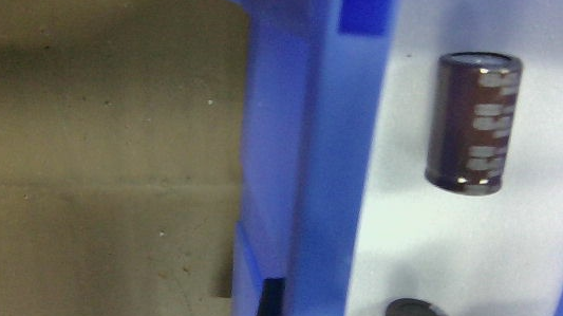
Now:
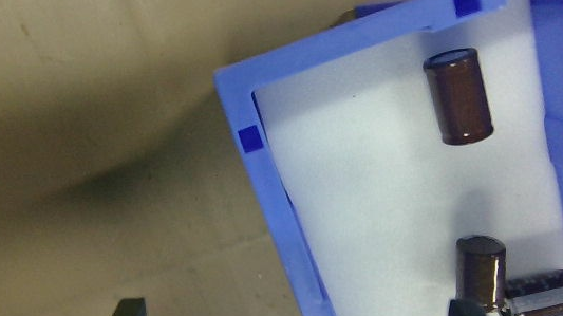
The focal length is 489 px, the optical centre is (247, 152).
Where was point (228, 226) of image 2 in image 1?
[140, 156]
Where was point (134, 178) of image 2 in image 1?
[25, 39]
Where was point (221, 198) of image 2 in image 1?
[142, 113]
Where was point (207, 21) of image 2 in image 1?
out of view
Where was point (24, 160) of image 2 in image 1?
out of view
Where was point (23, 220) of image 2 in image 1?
out of view
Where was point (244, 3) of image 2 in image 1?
out of view
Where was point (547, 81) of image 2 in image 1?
out of view
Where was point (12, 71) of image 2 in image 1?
out of view
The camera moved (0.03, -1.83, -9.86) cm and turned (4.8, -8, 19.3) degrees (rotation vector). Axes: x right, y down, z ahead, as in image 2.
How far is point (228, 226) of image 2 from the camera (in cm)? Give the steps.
Same point in image 1: (140, 156)
Lens distortion: small
Without the rotation = (140, 156) rotated by (-4.8, 8, -19.3) degrees = (222, 219)
Shift in y = 219 - 226 = -7 px, too small to triangulate
Depth by eye ~ 34.1 cm
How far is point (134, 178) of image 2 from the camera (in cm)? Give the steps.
Same point in image 1: (25, 39)
Lens distortion: small
Without the rotation = (25, 39) rotated by (-4.8, 8, -19.3) degrees = (87, 149)
Shift in x = 87 - 134 = -47 px
Pixels from centre = 87 - 247 = -160 px
Depth = (focal length * move right - pixels from centre * move ahead) / shift = (489 * 0.03 - (-160) * (-9.86)) / (-47) = (14.67 - 1577.6) / (-47) = -1562.93 / (-47) = 33.3 cm
